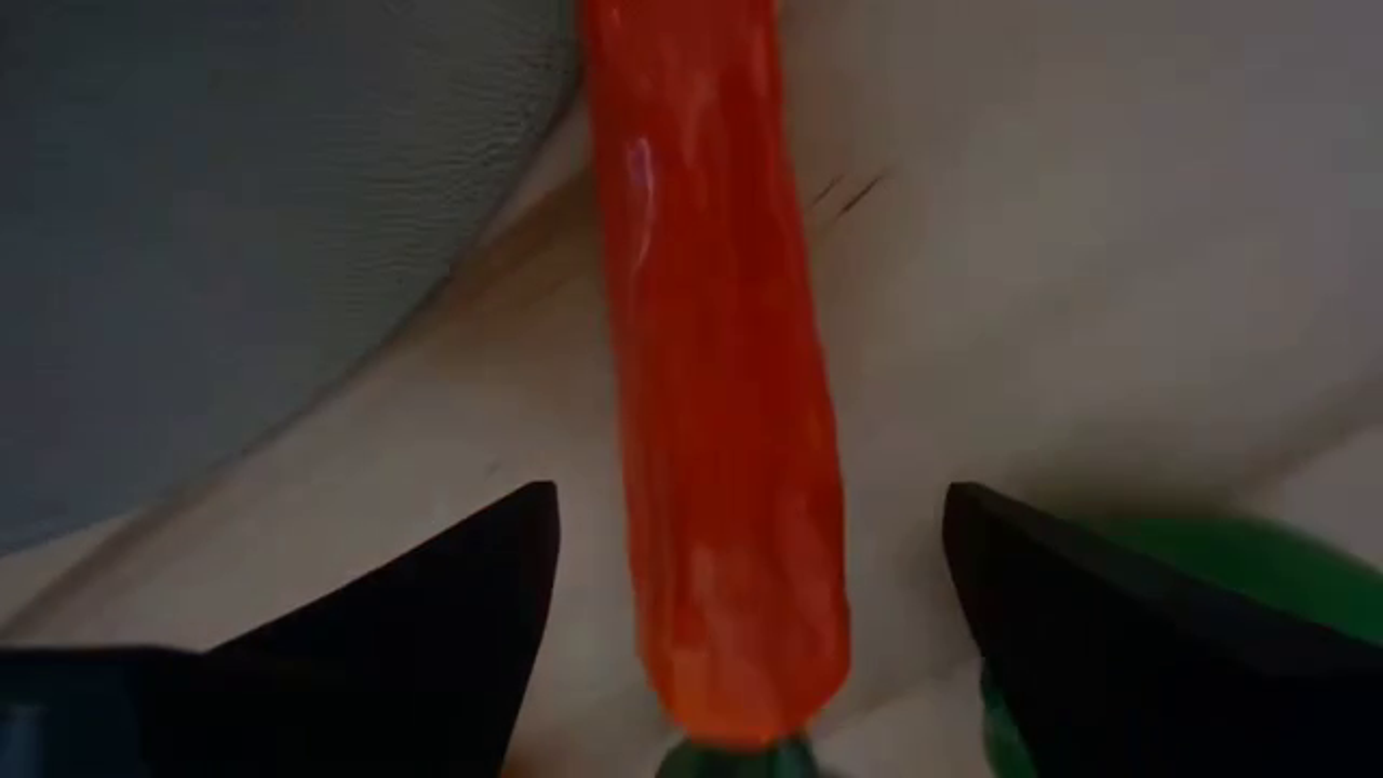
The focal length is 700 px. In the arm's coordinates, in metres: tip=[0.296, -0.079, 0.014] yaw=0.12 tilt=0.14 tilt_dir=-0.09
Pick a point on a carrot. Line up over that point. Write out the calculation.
Carrot: at (724, 411)
Spot straight below the gripper: (760, 517)
Gap right in the image ≈ -0.007 m
Gap up in the image ≈ 0.020 m
Image right, in the arm's axes = (cos(yaw), sin(yaw)) = (cos(0.12), sin(0.12)) = (0.993, 0.120)
Image up, in the arm's axes = (-sin(yaw), cos(yaw)) = (-0.120, 0.993)
Move = gap right × image right + gap up × image up = -0.007 × (0.993, 0.120) + 0.020 × (-0.120, 0.993) = (-0.009, 0.019) m
Target = tip + move = (0.296, -0.079) + (-0.009, 0.019) = (0.287, -0.060) m
Distance to move = √((-0.009)² + 0.019²) = 0.021 m
Lined up before the move (within 0.02 m)? 0.021 ≥ 0.02, so no
